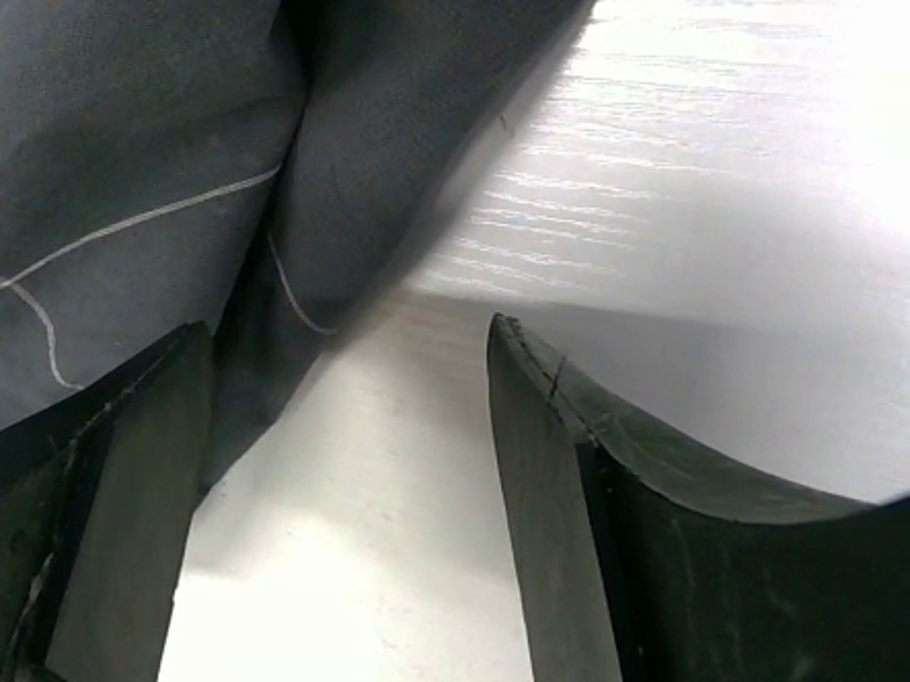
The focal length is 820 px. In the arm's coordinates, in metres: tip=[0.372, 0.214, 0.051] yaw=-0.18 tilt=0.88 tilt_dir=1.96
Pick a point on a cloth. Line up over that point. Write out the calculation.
Cloth: at (183, 3)
Where the gripper would land: (401, 316)
Gap right in the picture: about -0.012 m
Gap up in the picture: about 0.058 m
Picture right, in the arm's axes = (cos(yaw), sin(yaw)) = (cos(-0.18), sin(-0.18)) = (0.984, -0.179)
Picture up, in the arm's axes = (-sin(yaw), cos(yaw)) = (0.179, 0.984)
Move = gap right * picture right + gap up * picture up = -0.012 * (0.984, -0.179) + 0.058 * (0.179, 0.984) = (-0.001, 0.059) m
Target = tip + move = (0.372, 0.214) + (-0.001, 0.059) = (0.371, 0.273) m
Distance to move = sqrt((-0.001)^2 + 0.059^2) = 0.059 m
Lined up before moving (within 0.02 m)? 0.059 >= 0.02, so no
